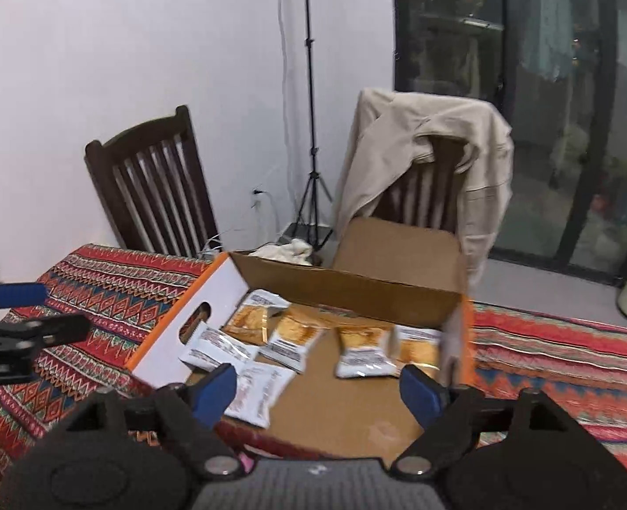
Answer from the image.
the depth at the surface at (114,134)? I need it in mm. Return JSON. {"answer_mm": 705}
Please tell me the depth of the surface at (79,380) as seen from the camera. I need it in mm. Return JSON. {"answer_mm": 342}
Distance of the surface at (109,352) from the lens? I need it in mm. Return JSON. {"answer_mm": 386}
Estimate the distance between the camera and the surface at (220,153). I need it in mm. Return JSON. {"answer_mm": 1162}
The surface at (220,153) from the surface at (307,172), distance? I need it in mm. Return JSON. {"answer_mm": 615}
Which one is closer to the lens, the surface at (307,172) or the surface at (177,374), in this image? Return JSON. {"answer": "surface at (177,374)"}
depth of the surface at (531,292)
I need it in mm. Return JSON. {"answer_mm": 1503}
